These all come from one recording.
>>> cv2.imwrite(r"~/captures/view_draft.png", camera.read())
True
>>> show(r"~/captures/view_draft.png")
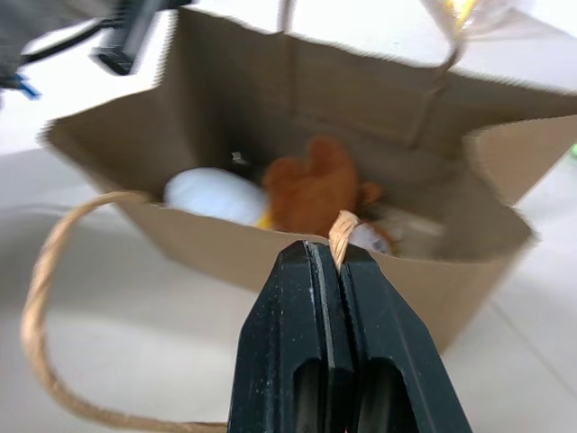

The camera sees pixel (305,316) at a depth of 6.2 cm.
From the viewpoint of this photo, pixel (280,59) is 22.4 cm away.
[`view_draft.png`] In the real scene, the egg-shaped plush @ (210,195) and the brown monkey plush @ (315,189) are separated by 7.2 cm, point to point.
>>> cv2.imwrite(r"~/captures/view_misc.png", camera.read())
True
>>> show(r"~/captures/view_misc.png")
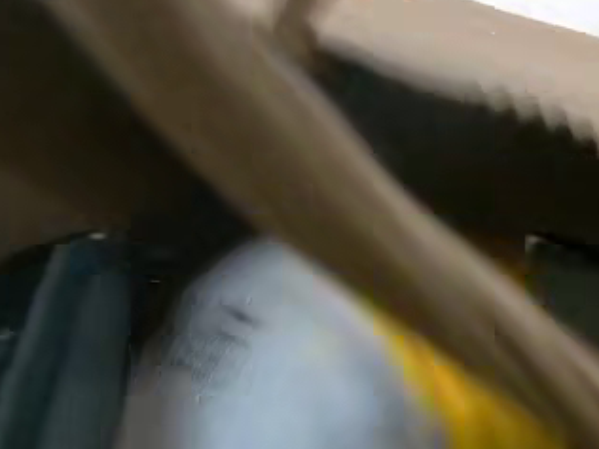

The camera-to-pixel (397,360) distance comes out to 8.7 cm.
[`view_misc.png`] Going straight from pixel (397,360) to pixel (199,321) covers 2.5 cm.
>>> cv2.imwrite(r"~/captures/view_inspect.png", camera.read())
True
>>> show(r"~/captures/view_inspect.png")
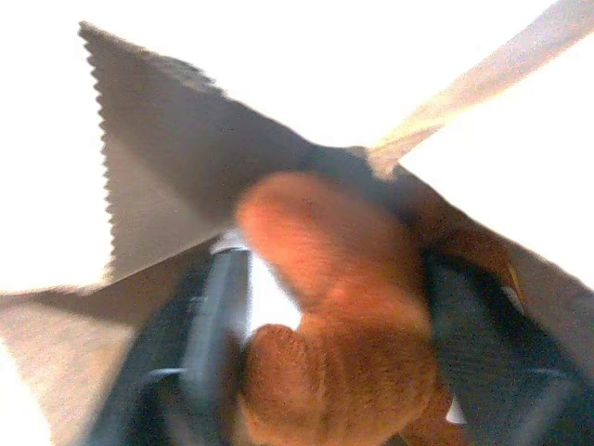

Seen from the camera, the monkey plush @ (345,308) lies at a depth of 8.3 cm.
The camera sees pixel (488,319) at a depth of 7.0 cm.
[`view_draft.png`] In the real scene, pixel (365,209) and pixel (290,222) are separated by 8.2 cm, point to point.
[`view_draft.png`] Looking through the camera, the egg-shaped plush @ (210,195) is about 24.0 cm away.
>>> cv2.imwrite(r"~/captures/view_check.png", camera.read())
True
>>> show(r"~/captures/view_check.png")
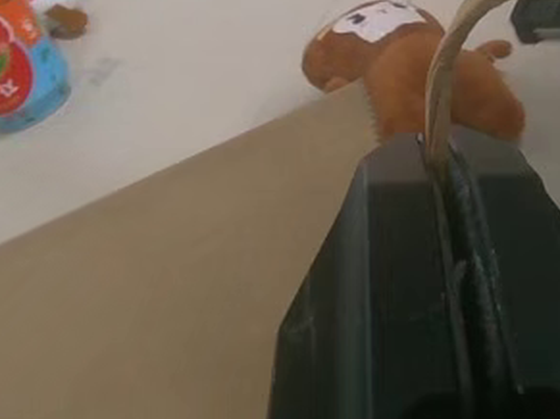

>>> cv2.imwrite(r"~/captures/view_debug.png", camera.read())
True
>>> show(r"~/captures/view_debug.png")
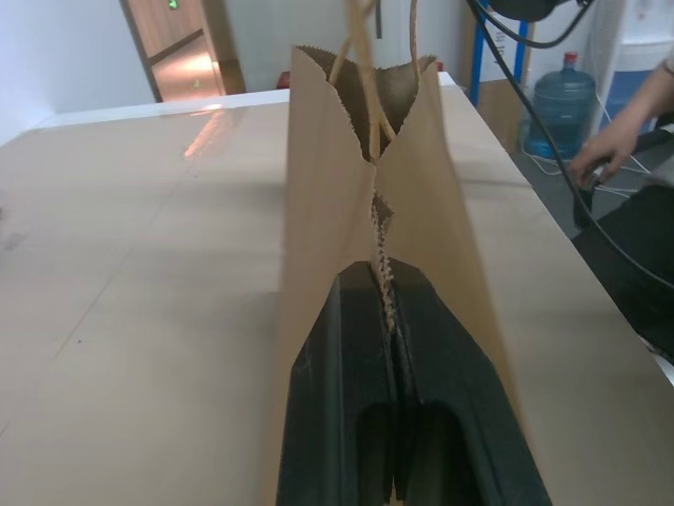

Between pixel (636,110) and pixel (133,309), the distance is 87.9 cm.
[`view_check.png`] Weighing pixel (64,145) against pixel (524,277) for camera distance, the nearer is pixel (524,277).
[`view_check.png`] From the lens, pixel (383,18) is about 33.5 cm away.
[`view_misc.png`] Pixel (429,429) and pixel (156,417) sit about 3.2 cm from each other.
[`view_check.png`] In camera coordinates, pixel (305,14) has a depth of 45.5 cm.
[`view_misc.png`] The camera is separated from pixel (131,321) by 9.6 cm.
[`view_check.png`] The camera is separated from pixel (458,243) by 7.1 cm.
